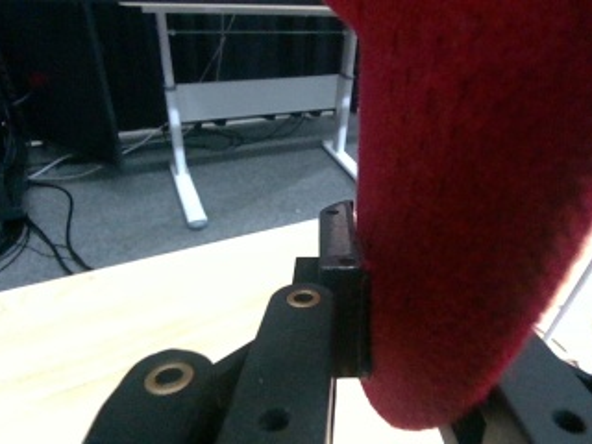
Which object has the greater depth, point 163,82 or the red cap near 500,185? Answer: Point 163,82
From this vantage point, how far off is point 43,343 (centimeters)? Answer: Approx. 35 cm
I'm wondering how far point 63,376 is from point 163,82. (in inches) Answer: Approx. 52 in
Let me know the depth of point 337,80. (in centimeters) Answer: Approx. 174 cm
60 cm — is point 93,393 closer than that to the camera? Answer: Yes
